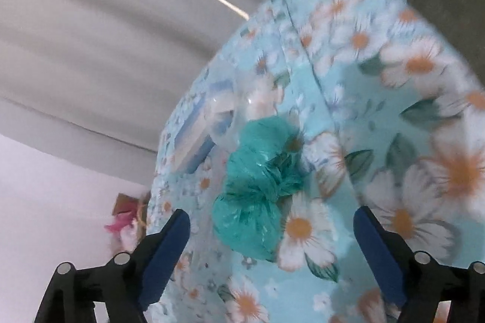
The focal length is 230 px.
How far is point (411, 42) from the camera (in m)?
0.149
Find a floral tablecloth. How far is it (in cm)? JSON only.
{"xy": [440, 165], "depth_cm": 11.4}
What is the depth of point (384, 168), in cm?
14.4
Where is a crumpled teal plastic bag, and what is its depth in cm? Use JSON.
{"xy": [260, 187], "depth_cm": 15.5}
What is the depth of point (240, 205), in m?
0.156
